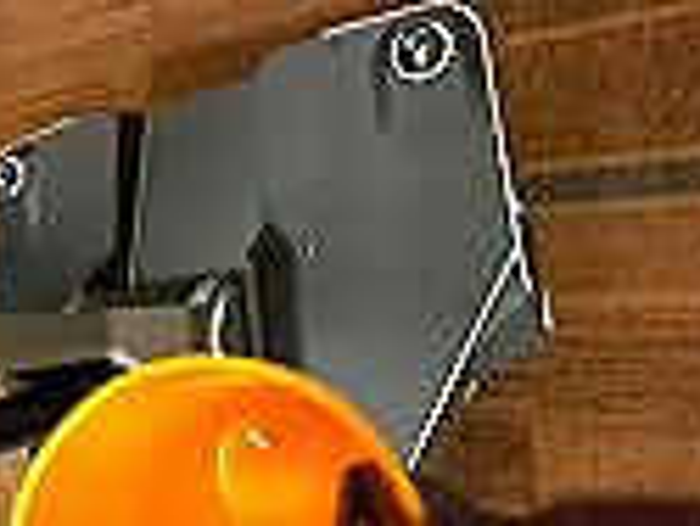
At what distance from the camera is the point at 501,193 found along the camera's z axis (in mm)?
429

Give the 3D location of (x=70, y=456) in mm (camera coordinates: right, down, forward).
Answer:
(-72, 50, 125)

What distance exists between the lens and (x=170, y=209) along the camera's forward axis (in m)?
0.581

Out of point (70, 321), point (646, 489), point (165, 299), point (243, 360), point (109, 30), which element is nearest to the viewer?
point (243, 360)

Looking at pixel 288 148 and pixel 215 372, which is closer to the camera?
pixel 215 372

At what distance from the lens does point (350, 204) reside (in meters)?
0.466

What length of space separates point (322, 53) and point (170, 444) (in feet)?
1.460

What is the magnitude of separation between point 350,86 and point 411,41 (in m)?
0.068

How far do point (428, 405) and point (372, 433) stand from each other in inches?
11.63

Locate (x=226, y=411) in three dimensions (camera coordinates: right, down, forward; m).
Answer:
(-0.038, 0.046, 0.154)

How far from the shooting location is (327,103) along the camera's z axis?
0.493m

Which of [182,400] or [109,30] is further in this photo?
[109,30]

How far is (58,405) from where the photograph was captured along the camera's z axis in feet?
1.007

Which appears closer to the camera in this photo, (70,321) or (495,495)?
(70,321)

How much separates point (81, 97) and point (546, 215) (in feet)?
2.275

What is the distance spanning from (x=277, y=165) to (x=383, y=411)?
0.831 feet

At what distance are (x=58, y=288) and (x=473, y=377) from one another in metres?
0.469

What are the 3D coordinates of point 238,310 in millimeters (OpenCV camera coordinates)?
(-94, 40, 419)

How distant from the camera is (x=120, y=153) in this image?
0.584 metres

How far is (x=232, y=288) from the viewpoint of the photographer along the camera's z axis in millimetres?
419

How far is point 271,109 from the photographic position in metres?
0.512

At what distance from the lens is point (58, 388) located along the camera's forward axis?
321 millimetres

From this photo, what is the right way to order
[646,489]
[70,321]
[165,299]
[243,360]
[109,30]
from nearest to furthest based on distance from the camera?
[243,360] → [70,321] → [165,299] → [646,489] → [109,30]
